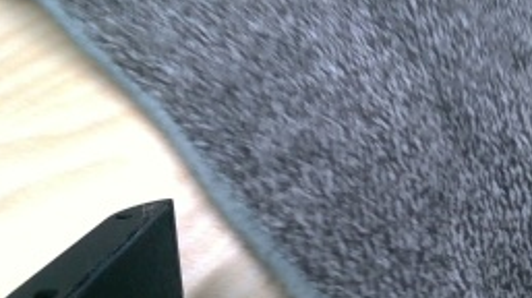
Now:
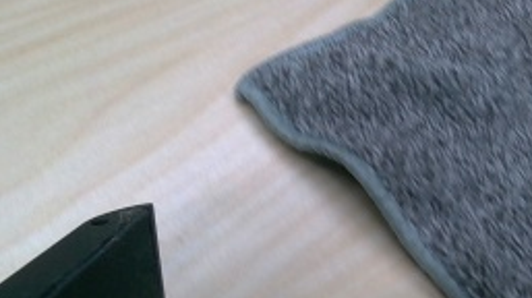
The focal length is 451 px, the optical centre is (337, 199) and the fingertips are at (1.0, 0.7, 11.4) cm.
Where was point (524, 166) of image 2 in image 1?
out of view
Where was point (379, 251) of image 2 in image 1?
[70, 62]
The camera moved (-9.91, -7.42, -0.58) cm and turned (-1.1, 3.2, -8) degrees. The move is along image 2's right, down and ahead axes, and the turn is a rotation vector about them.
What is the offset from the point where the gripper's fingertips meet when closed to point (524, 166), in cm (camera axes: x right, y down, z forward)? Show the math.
Same point in image 1: out of view, so can't triangulate
Depth by eye: about 16.1 cm
Right of the camera = (x - centre x) * depth / focal length = (524 - 337) * 16.1 / 451 = 6.7 cm
Down from the camera = (y - centre y) * depth / focal length = (166 - 199) * 16.1 / 451 = -1.2 cm
Offset = (right, down, depth) - fingertips = (6.7, -1.2, 16.1) - (1.0, 0.7, 11.4) = (5.7, -1.9, 4.7) cm
Between the fingers? no
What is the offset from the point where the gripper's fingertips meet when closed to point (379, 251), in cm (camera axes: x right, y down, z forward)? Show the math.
Same point in image 1: (70, 62)
Lens distortion: small
With the camera's turn undone = (70, 62) rotated by (1.1, -3.2, 8) degrees = (56, 8)
Parallax in x = 56 - 379 = -323 px
Pixels from centre = 56 - 337 = -281 px
Depth = (focal length * move right - pixels from centre * move ahead) / parallax = (451 * (-9.91) - (-281) * (-0.58)) / (-323) = (-4469.41 - 162.98) / (-323) = -4632.39 / (-323) = 14.3 cm
Right of the camera = (x - centre x) * depth / focal length = (379 - 337) * 14.3 / 451 = 1.3 cm
Down from the camera = (y - centre y) * depth / focal length = (251 - 199) * 14.3 / 451 = 1.6 cm
Offset = (right, down, depth) - fingertips = (1.3, 1.6, 14.3) - (1.0, 0.7, 11.4) = (0.3, 0.9, 2.9) cm
Between the fingers? no
